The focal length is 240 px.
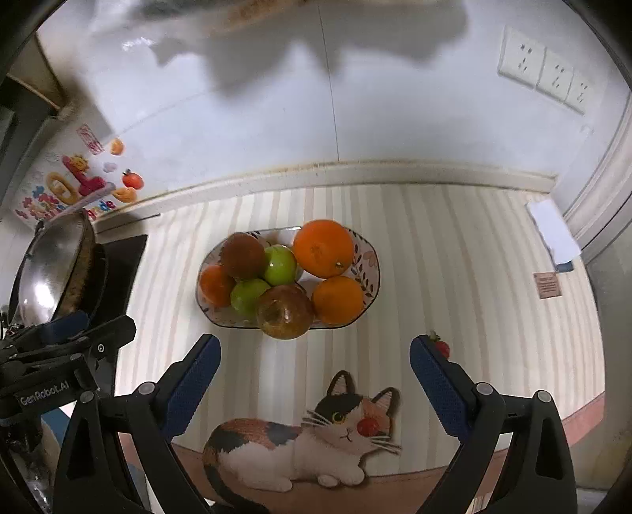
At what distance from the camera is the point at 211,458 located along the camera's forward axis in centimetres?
25.7

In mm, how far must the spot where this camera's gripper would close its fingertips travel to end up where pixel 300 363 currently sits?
207

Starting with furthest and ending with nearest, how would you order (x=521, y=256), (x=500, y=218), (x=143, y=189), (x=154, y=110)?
(x=143, y=189) > (x=500, y=218) > (x=521, y=256) > (x=154, y=110)

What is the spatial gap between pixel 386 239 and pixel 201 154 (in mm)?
366

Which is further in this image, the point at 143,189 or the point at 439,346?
the point at 143,189

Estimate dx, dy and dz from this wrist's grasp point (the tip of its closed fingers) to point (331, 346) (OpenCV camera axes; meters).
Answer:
(0.023, 0.068, 0.189)

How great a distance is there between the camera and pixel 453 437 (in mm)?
230

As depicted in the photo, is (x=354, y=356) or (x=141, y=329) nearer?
(x=354, y=356)

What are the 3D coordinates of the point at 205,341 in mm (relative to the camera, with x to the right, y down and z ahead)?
(-50, 33, 101)

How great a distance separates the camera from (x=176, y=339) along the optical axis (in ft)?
1.156

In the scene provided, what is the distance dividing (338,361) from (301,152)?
345mm

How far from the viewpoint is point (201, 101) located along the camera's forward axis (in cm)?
28.4

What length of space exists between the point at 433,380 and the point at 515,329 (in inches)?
13.23

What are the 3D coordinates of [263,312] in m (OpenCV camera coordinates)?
(-0.056, 0.048, 0.266)

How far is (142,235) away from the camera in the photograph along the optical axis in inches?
18.74

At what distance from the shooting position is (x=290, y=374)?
30.8 centimetres

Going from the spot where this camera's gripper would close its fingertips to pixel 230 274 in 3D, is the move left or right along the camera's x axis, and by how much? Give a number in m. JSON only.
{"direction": "left", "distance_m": 0.105}

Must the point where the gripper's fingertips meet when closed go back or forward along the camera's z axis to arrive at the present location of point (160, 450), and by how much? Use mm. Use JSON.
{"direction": "back", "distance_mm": 88}

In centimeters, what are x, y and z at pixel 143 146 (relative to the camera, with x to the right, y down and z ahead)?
(-32.8, -23.6, 34.0)

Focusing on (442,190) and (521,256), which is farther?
(442,190)

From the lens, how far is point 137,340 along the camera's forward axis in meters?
0.360

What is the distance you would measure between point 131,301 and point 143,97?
0.392 m

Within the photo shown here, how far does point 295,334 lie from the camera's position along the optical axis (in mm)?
268

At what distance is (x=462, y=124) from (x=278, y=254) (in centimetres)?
37.9

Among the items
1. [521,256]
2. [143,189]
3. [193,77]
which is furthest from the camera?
[143,189]

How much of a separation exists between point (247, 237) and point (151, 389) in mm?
242

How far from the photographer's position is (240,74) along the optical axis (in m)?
0.253
